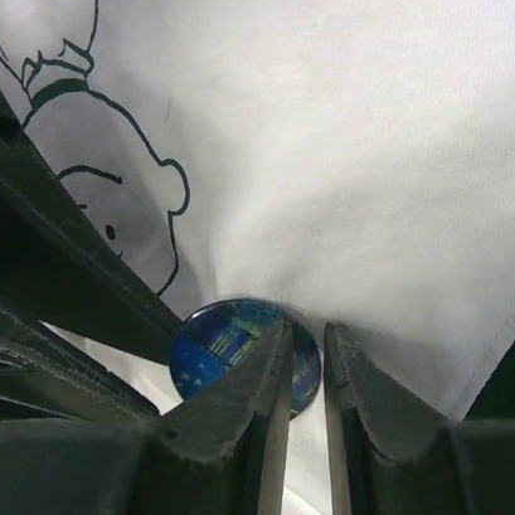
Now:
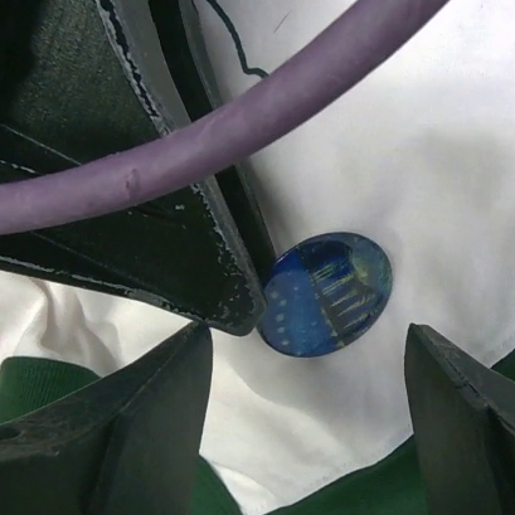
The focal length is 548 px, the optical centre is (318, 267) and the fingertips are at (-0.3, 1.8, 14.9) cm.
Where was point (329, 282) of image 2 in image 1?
[232, 353]
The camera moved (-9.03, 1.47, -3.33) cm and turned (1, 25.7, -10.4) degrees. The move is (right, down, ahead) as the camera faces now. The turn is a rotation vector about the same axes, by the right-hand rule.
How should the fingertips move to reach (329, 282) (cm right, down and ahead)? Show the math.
In image 1: (232, 353)
Lens distortion: small
With the camera's turn undone = (232, 353) rotated by (-1, -25.7, 10.4) degrees = (-80, 336)
Disparity in x = -80 - 329 = -409 px
Pixels from centre = -80 - 318 = -398 px
Depth = (focal length * move right - pixels from centre * move ahead) / disparity = (548 * (-9.03) - (-398) * (-3.33)) / (-409) = (-4948.44 - 1325.34) / (-409) = -6273.78 / (-409) = 15.3 cm
Right of the camera = (x - centre x) * depth / focal length = (329 - 318) * 15.3 / 548 = 0.3 cm
Down from the camera = (y - centre y) * depth / focal length = (282 - 267) * 15.3 / 548 = 0.4 cm
From the fingertips = (right, down, depth) - fingertips = (0.3, 0.4, 15.3) - (-0.3, 1.8, 14.9) = (0.6, -1.4, 0.4) cm
Would the fingertips close on that exact spot? maybe
